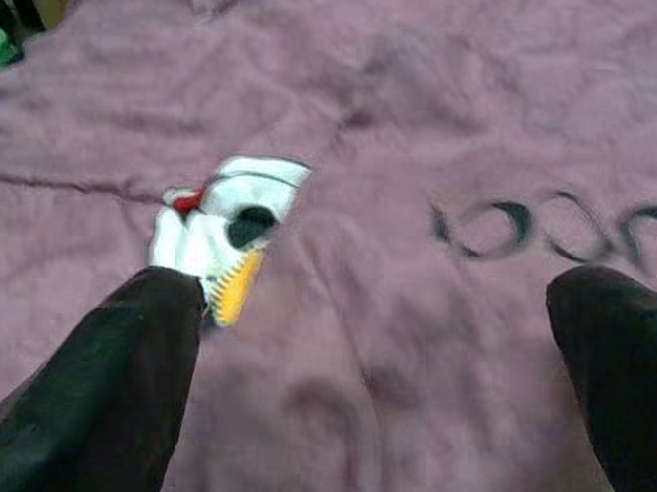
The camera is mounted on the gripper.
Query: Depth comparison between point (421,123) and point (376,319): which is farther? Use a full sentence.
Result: Of the pair point (421,123) and point (376,319), the one farther out is point (421,123).
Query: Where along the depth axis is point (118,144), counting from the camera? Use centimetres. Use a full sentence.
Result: Relative to the camera, point (118,144) sits at a depth of 23 cm.
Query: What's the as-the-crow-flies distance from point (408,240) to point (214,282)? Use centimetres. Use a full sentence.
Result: A straight line from point (408,240) to point (214,282) would be 7 cm long.
